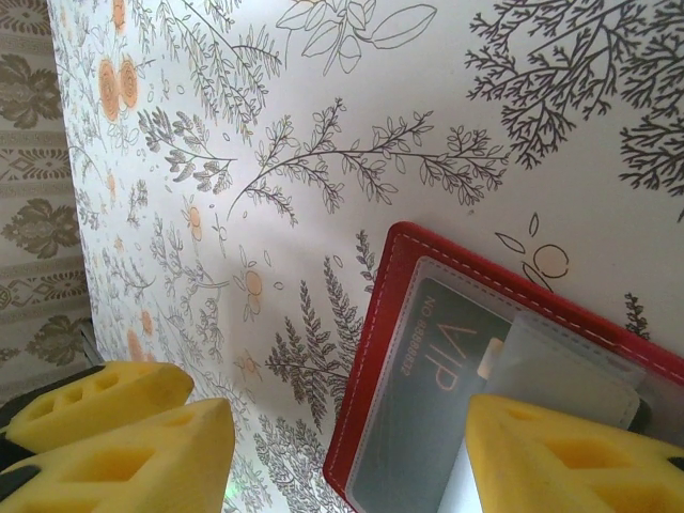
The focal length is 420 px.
<question>Relative to the gripper, how far over to the left or right is the VIP credit card? Round it.</question>
<answer>It comes to 2 cm right.</answer>
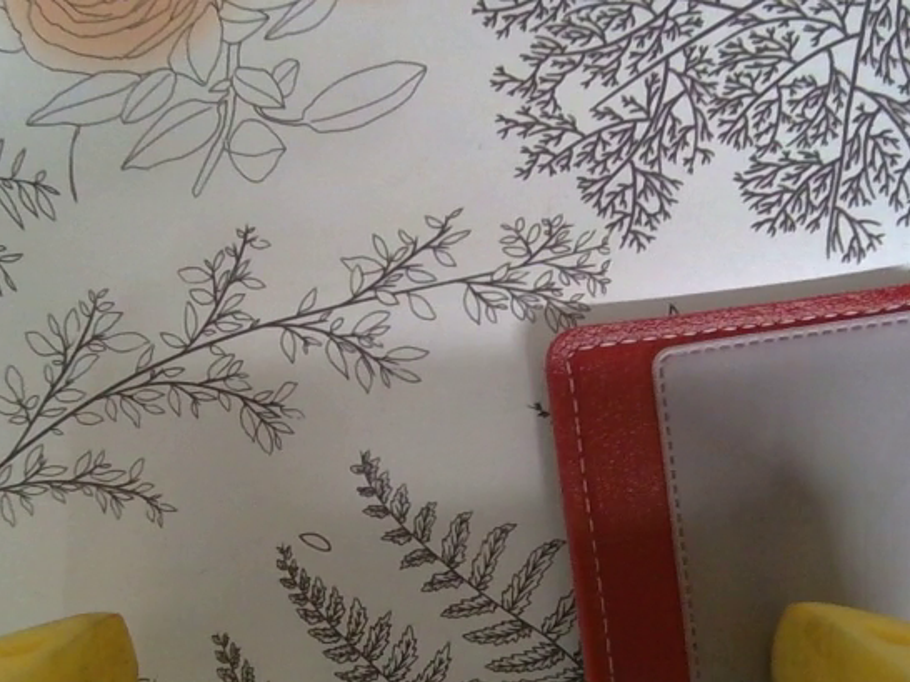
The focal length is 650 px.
<question>Relative to the gripper, how far over to the left or right is the small red leather-like folding wallet? Round it.</question>
<answer>It comes to 4 cm right.</answer>
